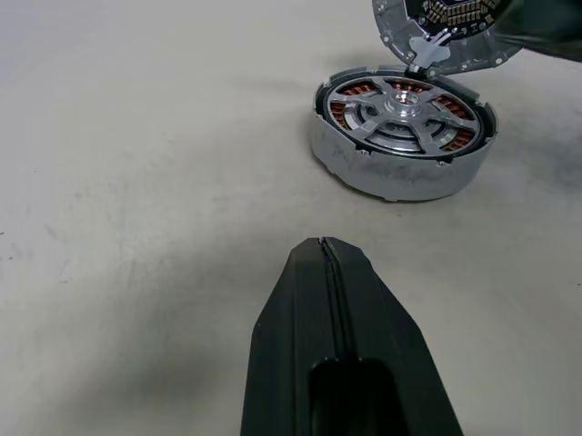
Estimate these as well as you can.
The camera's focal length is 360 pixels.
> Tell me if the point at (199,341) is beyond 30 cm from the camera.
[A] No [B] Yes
A
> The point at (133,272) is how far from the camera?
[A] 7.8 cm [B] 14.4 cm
B
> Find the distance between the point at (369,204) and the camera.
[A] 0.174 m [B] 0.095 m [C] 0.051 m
A
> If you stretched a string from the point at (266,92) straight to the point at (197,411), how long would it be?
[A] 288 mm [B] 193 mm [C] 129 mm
B
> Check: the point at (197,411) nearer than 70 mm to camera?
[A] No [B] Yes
A
